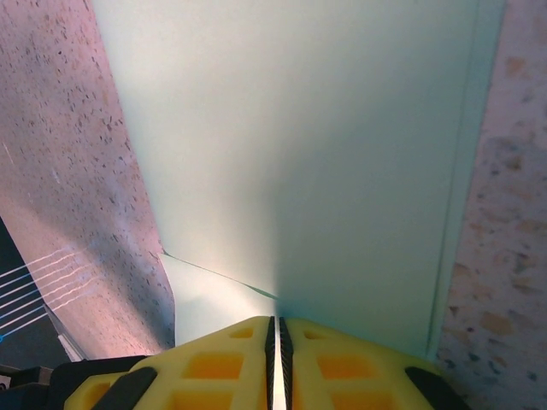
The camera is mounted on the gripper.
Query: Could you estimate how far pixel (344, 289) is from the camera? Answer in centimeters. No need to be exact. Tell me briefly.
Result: It's about 7 cm away.
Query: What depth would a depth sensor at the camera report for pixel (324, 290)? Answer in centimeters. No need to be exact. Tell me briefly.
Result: Estimated at 8 cm.
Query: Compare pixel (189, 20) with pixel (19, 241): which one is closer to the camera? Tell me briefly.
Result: Pixel (189, 20) is closer to the camera.
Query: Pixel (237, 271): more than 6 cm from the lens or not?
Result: yes
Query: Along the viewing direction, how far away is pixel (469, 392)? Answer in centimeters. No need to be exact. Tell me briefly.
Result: It's roughly 6 cm from the lens.
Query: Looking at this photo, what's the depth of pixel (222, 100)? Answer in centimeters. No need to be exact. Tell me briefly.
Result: It's 7 cm away.
